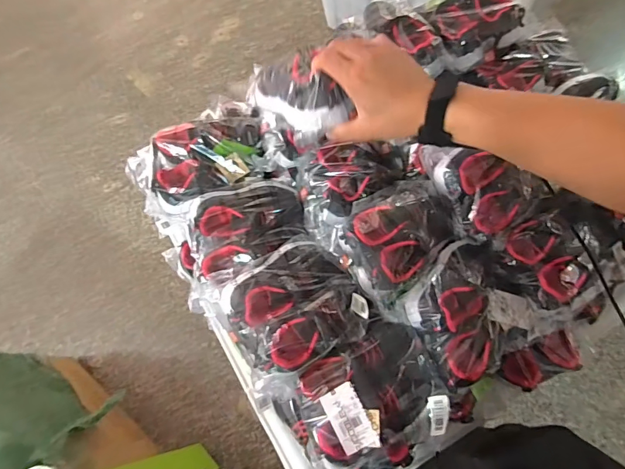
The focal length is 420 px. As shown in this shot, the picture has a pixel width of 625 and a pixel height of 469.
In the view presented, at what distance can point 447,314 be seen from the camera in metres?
0.585

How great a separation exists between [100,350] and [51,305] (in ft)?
0.919

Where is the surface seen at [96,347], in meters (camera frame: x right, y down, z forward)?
(-0.754, 0.396, 1.538)

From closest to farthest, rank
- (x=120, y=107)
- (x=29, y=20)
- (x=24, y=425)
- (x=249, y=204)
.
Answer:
(x=249, y=204)
(x=24, y=425)
(x=120, y=107)
(x=29, y=20)

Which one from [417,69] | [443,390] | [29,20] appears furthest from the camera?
[29,20]

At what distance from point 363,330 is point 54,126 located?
191.9 cm

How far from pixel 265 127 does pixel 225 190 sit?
14.1 centimetres

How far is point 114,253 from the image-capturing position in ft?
5.527

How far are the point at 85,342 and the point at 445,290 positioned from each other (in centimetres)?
141.1

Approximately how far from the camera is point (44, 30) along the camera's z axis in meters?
2.232

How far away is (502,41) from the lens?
726mm

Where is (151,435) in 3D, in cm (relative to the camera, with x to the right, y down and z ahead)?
(-51.8, 65.0, 141.6)

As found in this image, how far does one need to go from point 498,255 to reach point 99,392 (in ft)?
4.387

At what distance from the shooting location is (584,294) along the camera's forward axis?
2.046 ft

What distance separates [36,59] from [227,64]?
1024 millimetres

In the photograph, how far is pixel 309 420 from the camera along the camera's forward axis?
0.588 metres

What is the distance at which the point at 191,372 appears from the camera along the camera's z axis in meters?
1.487

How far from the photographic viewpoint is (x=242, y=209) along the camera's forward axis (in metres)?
0.704

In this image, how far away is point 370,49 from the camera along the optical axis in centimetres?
43.1

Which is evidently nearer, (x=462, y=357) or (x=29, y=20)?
(x=462, y=357)

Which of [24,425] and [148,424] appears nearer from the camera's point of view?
[24,425]

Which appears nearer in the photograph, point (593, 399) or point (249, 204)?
point (249, 204)

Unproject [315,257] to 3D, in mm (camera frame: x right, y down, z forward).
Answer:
(6, 36, 667)
